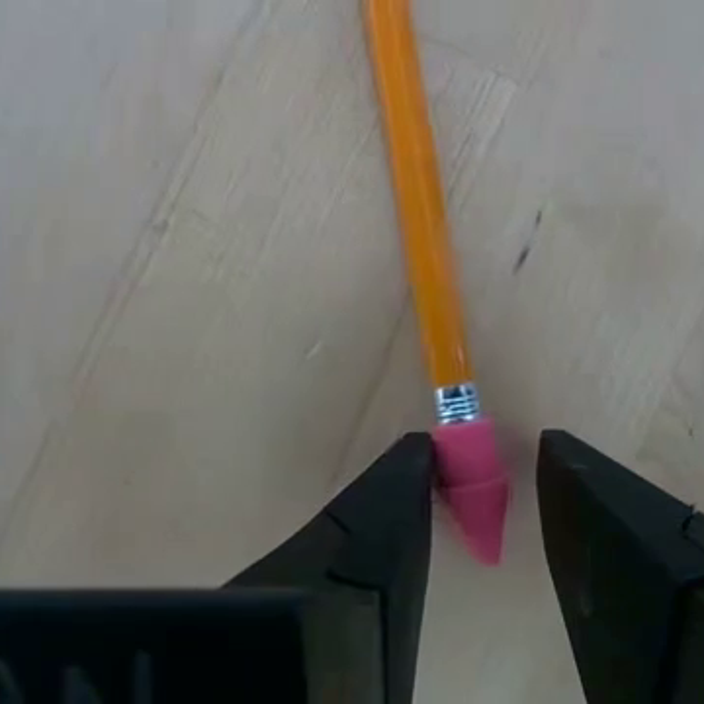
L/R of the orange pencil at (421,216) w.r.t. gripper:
left
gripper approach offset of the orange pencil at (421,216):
0.012 meters
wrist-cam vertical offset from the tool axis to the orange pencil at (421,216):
up: 0.042 meters
